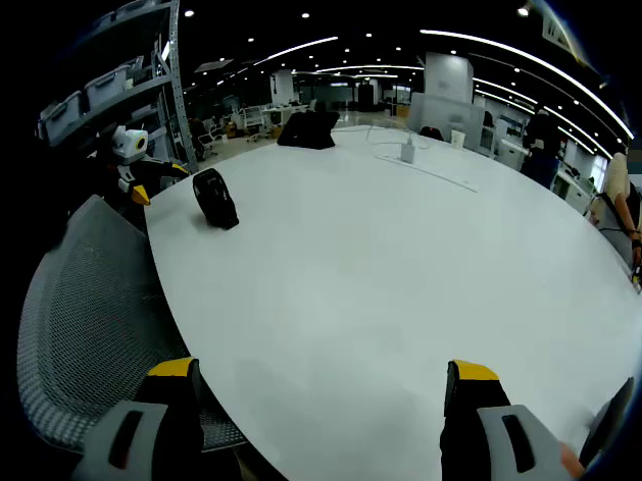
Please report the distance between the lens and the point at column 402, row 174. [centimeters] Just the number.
45.3

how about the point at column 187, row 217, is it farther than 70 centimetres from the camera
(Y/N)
N

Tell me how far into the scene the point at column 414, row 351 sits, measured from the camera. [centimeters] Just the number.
15.7

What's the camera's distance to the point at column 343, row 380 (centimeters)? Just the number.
14.3

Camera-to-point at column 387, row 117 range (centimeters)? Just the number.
416.4

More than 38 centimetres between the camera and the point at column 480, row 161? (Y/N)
Y

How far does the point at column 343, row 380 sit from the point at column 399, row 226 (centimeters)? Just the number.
22.4

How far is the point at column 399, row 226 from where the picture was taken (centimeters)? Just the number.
29.8

